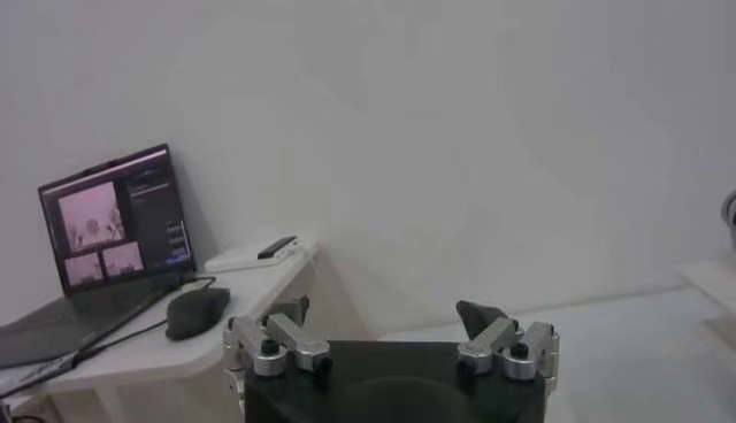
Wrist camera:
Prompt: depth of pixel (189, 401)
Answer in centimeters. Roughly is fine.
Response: 89 centimeters

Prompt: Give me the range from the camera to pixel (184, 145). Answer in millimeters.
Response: 706 millimeters

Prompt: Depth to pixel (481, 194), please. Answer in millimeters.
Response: 606 millimeters

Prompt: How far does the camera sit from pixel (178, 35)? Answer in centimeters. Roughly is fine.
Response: 65 centimeters

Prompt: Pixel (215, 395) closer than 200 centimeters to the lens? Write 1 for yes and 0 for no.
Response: 1

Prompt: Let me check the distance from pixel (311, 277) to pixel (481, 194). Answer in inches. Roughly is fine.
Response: 14 inches

